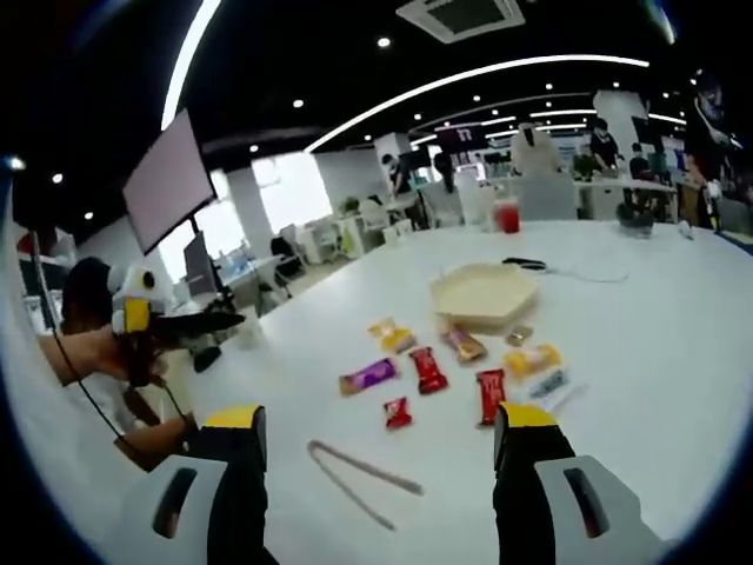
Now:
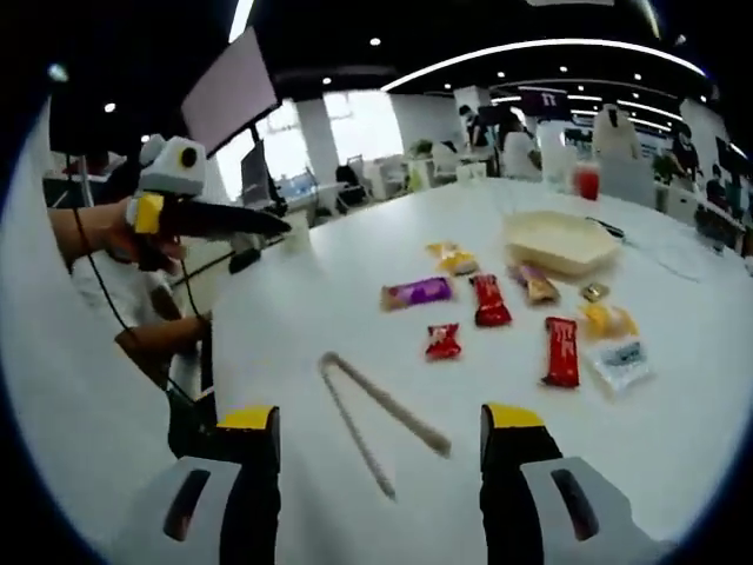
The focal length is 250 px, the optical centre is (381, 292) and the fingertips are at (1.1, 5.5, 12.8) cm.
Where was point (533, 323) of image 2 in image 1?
[466, 379]
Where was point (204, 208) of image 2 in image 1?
[171, 321]
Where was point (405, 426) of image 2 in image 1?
[387, 482]
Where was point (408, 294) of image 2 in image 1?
[362, 380]
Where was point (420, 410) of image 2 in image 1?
[394, 469]
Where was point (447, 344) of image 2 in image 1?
[400, 415]
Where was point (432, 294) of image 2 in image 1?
[381, 376]
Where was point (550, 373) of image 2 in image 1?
[484, 419]
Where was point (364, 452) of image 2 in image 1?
[363, 506]
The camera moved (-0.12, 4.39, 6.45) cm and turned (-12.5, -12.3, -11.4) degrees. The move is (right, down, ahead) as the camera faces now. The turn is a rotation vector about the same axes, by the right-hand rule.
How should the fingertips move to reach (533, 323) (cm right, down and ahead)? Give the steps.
Same point in image 1: (466, 379)
Lens distortion: too large to triangulate
Estimated depth ≈ 21.6 cm
Right of the camera ≈ 15.3 cm
Down from the camera ≈ 3.1 cm
From the fingertips = (right, down, depth) − fingertips = (15.3, 3.1, 21.6) − (1.1, 5.5, 12.8) = (14.2, -2.4, 8.8) cm
Between the fingers? no
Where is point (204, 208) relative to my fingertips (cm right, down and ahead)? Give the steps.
Same point in image 1: (171, 321)
Lens distortion: too large to triangulate
Estimated depth ≈ 20.9 cm
Right of the camera ≈ -19.2 cm
Down from the camera ≈ -9.0 cm
From the fingertips = (right, down, depth) − fingertips = (-19.2, -9.0, 20.9) − (1.1, 5.5, 12.8) = (-20.3, -14.5, 8.1) cm
Between the fingers? no
